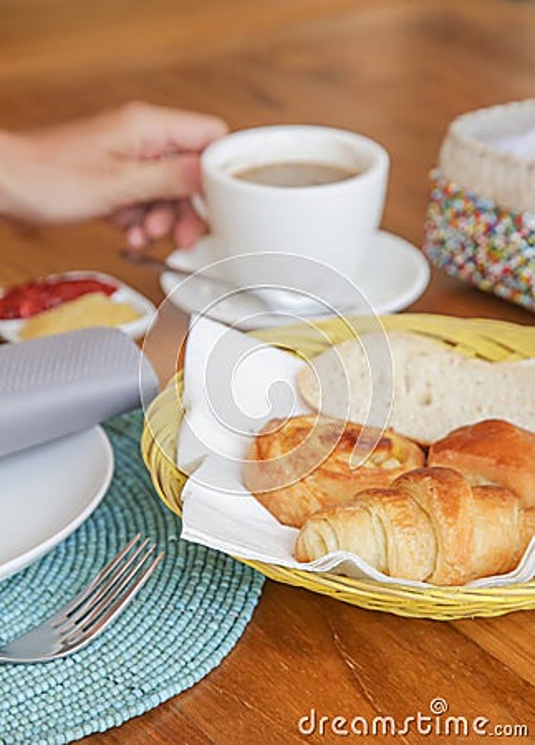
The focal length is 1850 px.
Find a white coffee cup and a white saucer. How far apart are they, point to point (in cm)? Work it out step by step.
White coffee cup: pixel (294, 209), depth ≈ 97.8 cm
White saucer: pixel (247, 310), depth ≈ 98.7 cm
Offset across the image ≈ 5.9 cm
Depth offset = 98.7 - 97.8 = 0.9 cm
Total distance = √(offset across the image² + depth offset²) = √(5.9² + 0.9²) = 6.0 cm
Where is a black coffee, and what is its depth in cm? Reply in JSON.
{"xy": [295, 174], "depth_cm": 103.1}
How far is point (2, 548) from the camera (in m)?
0.802
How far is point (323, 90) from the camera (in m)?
1.308
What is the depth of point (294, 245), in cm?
99.0
